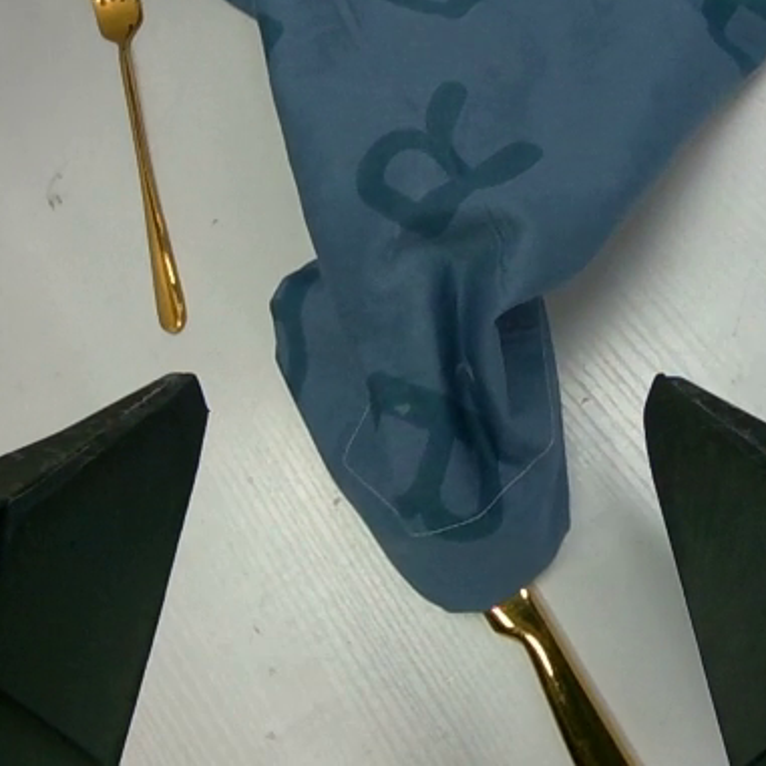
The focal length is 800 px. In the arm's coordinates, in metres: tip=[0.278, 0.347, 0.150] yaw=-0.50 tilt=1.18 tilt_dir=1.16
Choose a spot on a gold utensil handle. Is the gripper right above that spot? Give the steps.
Gold utensil handle: pixel (557, 686)
Going straight down, the gripper lands at: (494, 446)
Error right in the picture ≈ 0.013 m
Error up in the picture ≈ -0.074 m
Picture right, in the arm's axes = (cos(yaw), sin(yaw)) = (cos(-0.50), sin(-0.50)) = (0.878, -0.479)
Picture up, in the arm's axes = (-sin(yaw), cos(yaw)) = (0.479, 0.878)
Move = error right × picture right + error up × picture up = 0.013 × (0.878, -0.479) + (-0.074) × (0.479, 0.878) = (-0.024, -0.071) m
Target = tip + move = (0.278, 0.347) + (-0.024, -0.071) = (0.254, 0.276) m
Distance to move = √((-0.024)² + (-0.071)²) = 0.075 m
Lined up (within 0.02 m)? 0.075 ≥ 0.02, so no
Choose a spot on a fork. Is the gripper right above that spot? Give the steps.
Fork: pixel (135, 123)
Going straight down, the gripper lands at: (494, 446)
Error right in the picture ≈ -0.167 m
Error up in the picture ≈ 0.154 m
Picture right, in the arm's axes = (cos(yaw), sin(yaw)) = (cos(-0.50), sin(-0.50)) = (0.878, -0.479)
Picture up, in the arm's axes = (-sin(yaw), cos(yaw)) = (0.479, 0.878)
Move = error right × picture right + error up × picture up = -0.167 × (0.878, -0.479) + 0.154 × (0.479, 0.878) = (-0.073, 0.215) m
Target = tip + move = (0.278, 0.347) + (-0.073, 0.215) = (0.205, 0.562) m
Distance to move = √((-0.073)² + 0.215²) = 0.227 m
Lined up (within 0.02 m)? 0.227 ≥ 0.02, so no
